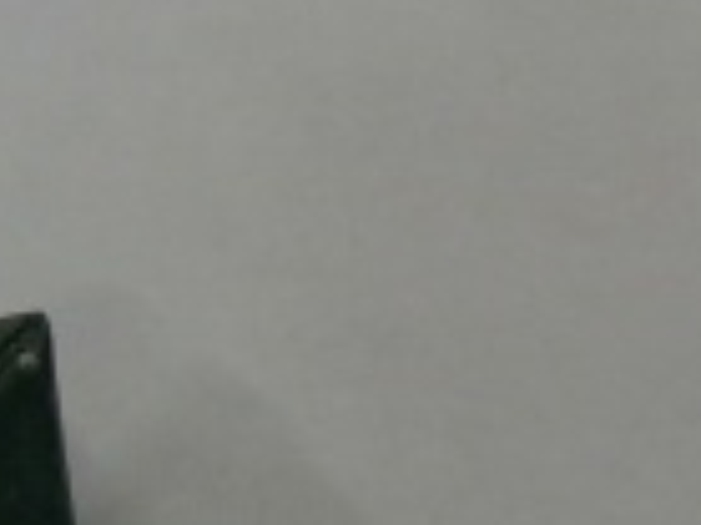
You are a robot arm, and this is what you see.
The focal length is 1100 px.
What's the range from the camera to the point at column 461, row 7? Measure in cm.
13 cm
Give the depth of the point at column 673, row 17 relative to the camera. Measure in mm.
124 mm
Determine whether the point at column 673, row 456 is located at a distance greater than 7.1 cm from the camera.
yes
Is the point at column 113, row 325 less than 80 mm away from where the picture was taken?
no
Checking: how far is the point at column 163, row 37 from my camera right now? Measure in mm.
129 mm
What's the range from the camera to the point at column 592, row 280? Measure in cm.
11 cm
